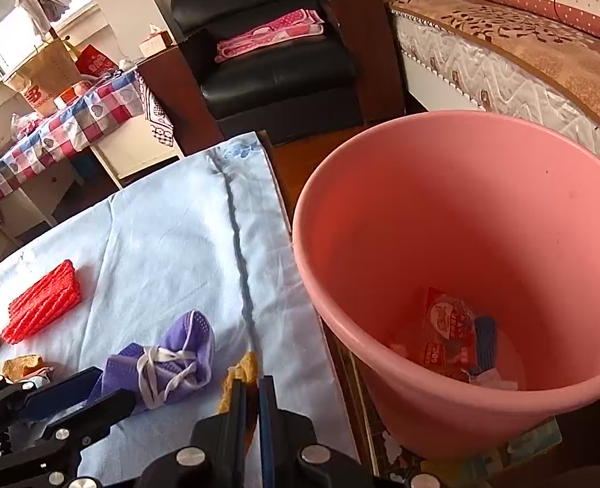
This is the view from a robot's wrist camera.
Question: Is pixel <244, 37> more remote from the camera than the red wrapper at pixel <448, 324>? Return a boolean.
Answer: true

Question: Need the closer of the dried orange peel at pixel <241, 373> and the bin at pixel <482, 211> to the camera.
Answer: the dried orange peel

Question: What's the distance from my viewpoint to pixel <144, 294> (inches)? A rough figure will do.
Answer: 10 inches

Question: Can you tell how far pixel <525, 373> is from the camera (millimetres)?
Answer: 300 millimetres

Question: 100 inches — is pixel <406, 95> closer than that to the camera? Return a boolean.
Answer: true

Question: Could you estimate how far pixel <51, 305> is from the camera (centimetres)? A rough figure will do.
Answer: 25 centimetres

